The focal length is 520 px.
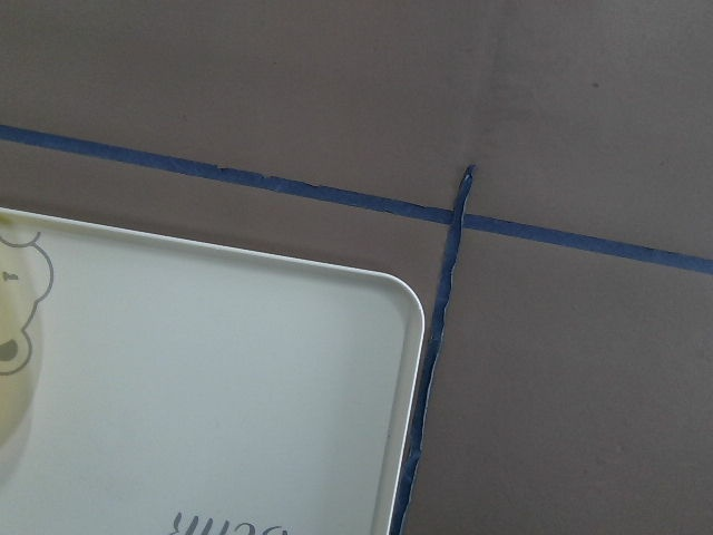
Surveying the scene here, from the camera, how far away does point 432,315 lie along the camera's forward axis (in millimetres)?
357

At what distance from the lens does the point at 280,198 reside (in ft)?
1.16

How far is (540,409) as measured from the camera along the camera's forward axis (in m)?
0.36

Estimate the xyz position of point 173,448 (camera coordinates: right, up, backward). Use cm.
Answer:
(-12.4, -12.0, -34.9)

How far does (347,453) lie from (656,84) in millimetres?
336

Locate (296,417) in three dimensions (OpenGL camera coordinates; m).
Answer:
(-0.041, -0.100, -0.352)

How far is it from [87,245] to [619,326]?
0.37 meters

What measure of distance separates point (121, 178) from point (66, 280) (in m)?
0.08

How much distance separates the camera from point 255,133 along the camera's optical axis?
1.163ft

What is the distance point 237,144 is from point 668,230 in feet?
1.00

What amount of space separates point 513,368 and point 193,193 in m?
0.25

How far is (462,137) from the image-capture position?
14.12 inches

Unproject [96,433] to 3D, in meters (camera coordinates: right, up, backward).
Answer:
(-0.175, -0.109, -0.347)

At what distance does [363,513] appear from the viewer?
13.85 inches

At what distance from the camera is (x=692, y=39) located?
36.5cm

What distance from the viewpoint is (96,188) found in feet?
1.15

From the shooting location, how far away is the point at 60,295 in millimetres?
348

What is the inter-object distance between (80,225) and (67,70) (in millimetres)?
107
